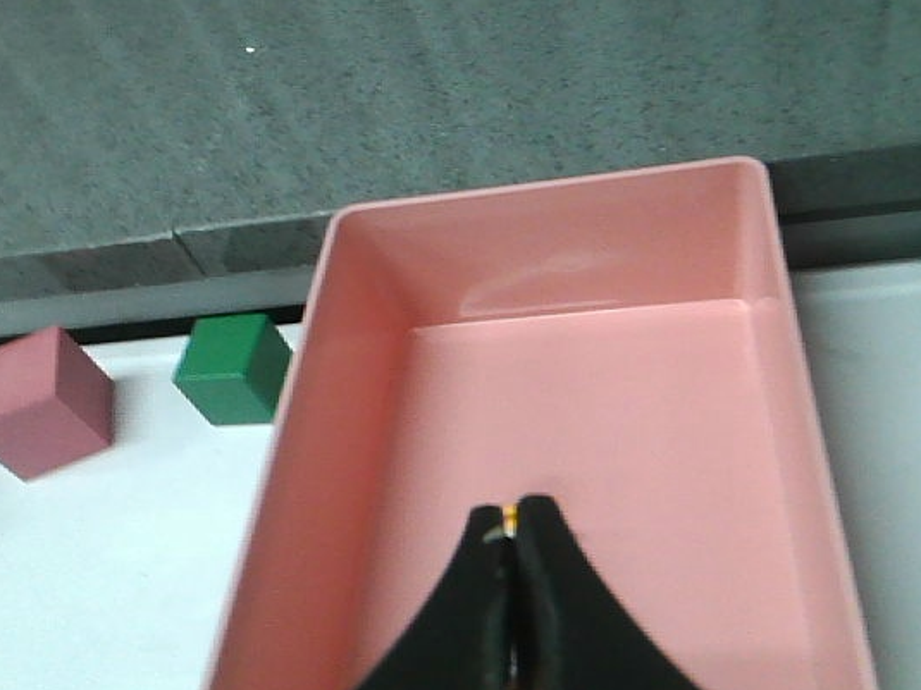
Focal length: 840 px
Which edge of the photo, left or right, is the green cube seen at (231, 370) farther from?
right
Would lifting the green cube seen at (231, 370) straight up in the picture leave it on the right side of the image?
no
